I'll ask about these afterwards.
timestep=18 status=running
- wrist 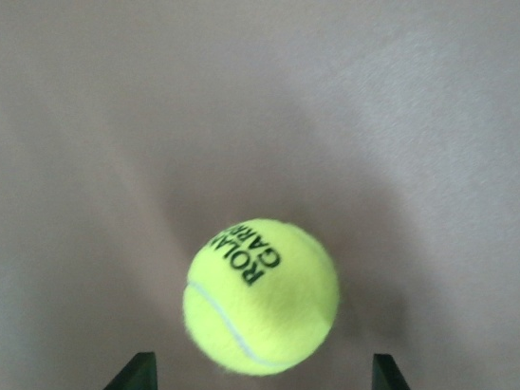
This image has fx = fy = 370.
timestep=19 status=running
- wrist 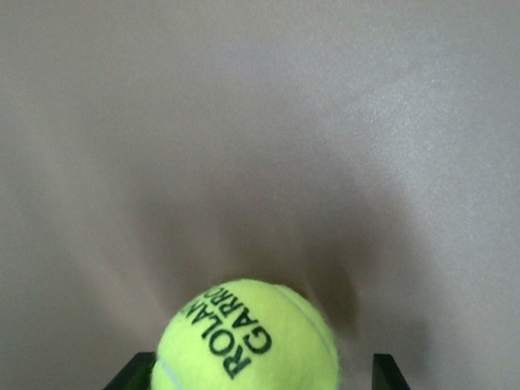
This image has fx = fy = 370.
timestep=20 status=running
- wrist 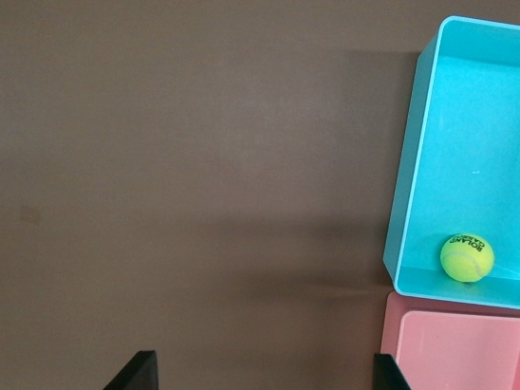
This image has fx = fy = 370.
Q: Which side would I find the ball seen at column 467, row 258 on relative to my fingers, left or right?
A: Right.
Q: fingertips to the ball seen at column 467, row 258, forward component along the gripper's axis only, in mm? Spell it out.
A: Three hundred twenty millimetres.
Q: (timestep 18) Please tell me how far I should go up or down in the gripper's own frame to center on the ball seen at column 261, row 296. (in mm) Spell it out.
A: Thirty-eight millimetres up.
